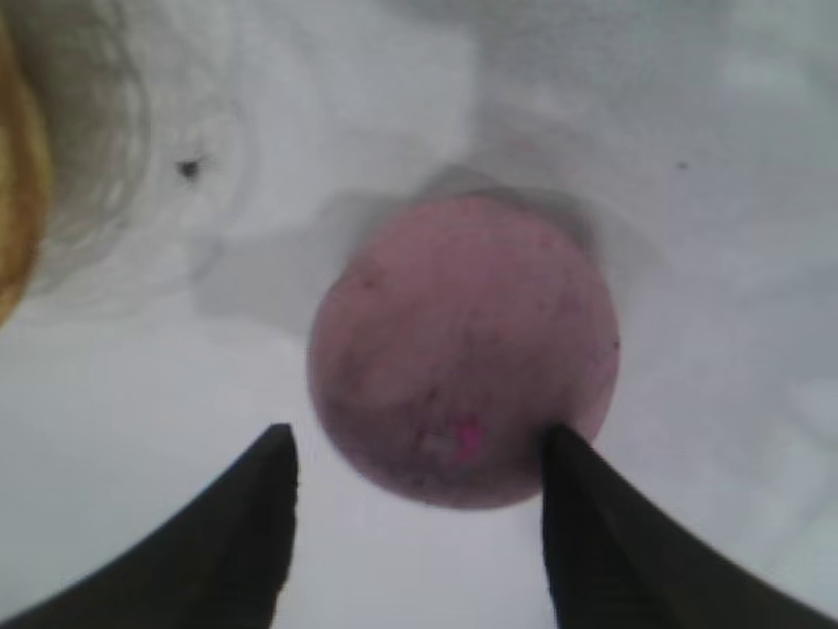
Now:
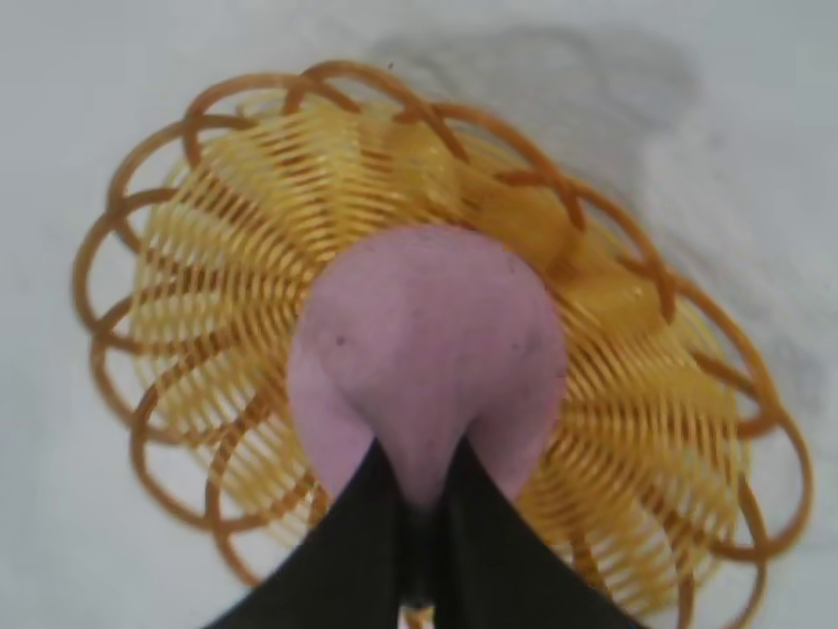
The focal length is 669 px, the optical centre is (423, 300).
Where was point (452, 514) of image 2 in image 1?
on the gripper
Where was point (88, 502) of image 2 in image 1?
out of view
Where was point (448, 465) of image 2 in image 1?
on the gripper
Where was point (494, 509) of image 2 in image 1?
on the gripper
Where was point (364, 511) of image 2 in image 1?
on the gripper
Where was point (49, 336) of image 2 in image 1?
out of view
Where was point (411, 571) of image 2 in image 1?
on the gripper
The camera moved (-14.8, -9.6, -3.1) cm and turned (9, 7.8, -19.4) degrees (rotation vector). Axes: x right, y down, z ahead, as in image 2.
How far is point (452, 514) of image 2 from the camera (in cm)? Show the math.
In image 1: it moves with the camera, so can't triangulate
Depth by eye ≈ 9.0 cm
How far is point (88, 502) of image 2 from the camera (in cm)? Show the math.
In image 1: out of view, so can't triangulate
Depth by eye ≈ 23.7 cm
